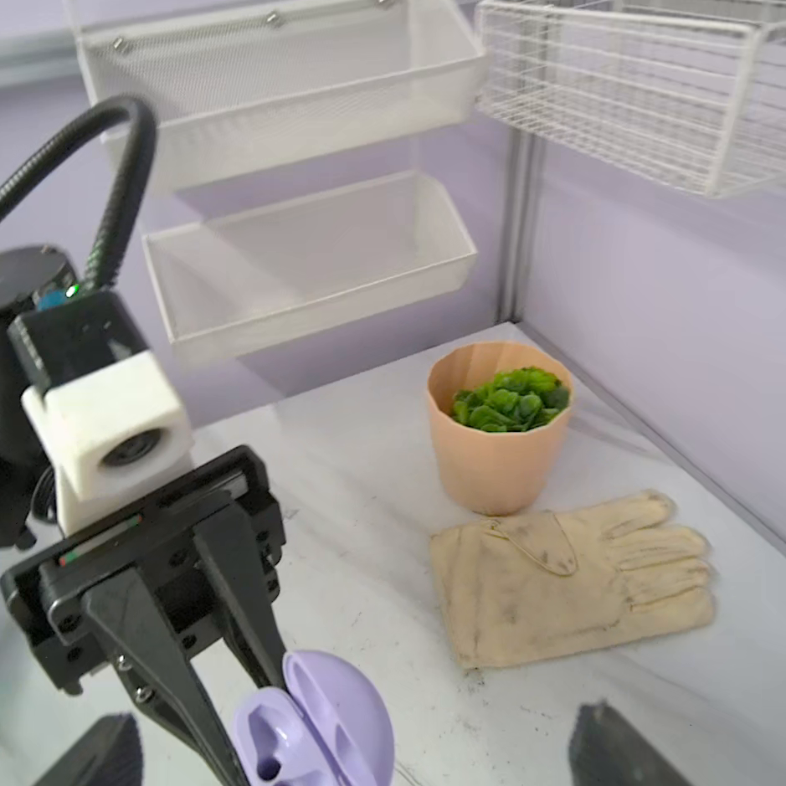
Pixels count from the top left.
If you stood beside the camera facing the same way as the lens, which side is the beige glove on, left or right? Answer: Right
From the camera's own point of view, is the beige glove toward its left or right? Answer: Right
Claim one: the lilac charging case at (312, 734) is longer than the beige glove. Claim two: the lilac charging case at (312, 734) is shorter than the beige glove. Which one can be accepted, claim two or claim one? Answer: Claim two
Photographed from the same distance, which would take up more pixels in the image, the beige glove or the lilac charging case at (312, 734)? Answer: The beige glove
